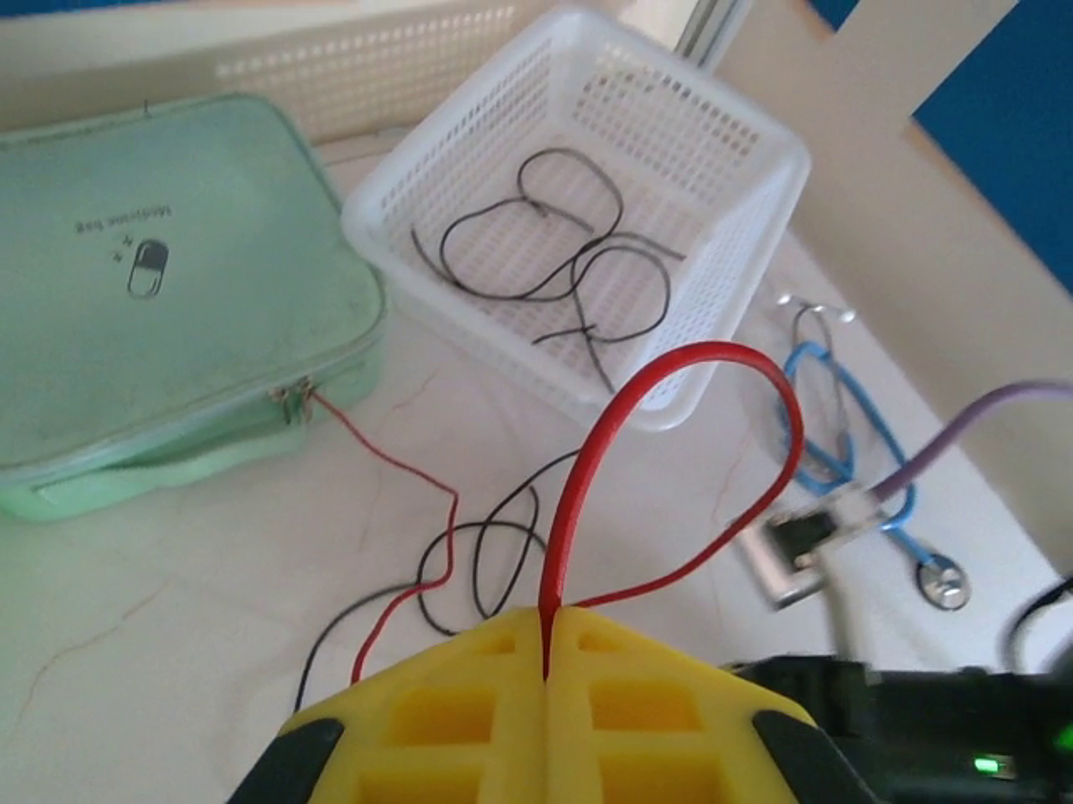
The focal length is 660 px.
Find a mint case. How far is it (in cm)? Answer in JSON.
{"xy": [168, 319], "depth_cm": 38.1}
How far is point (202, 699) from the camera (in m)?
0.378
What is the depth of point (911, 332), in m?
0.675
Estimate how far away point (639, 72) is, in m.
0.593
